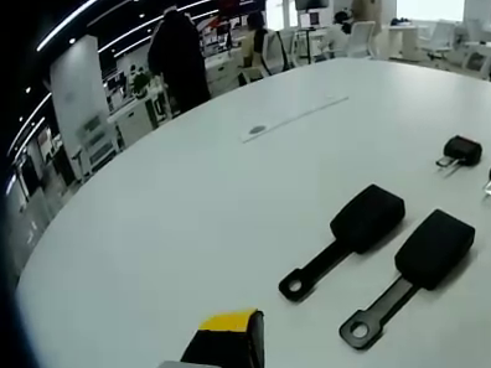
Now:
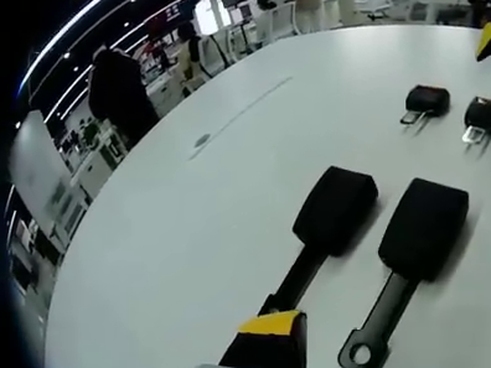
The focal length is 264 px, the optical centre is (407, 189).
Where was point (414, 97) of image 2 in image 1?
[452, 145]
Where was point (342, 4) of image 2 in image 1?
[406, 36]
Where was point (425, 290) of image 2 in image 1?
[423, 296]
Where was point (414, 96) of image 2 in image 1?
[452, 144]
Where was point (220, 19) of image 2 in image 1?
[287, 18]
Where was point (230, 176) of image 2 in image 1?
[279, 167]
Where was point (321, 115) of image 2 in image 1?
[370, 140]
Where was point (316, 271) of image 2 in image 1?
[340, 261]
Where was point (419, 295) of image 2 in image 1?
[418, 298]
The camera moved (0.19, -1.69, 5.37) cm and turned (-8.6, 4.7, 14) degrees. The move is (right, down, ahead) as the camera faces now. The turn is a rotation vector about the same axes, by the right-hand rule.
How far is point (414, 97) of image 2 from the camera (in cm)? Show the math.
In image 1: (452, 145)
Lens distortion: small
Without the rotation = (452, 145) rotated by (8.6, -4.7, -14) degrees = (414, 96)
Disparity in y = 96 - 97 = -1 px, too small to triangulate
Depth: about 33.1 cm
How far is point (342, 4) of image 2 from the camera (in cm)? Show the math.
In image 1: (406, 36)
Lens distortion: too large to triangulate
Depth: about 311.5 cm
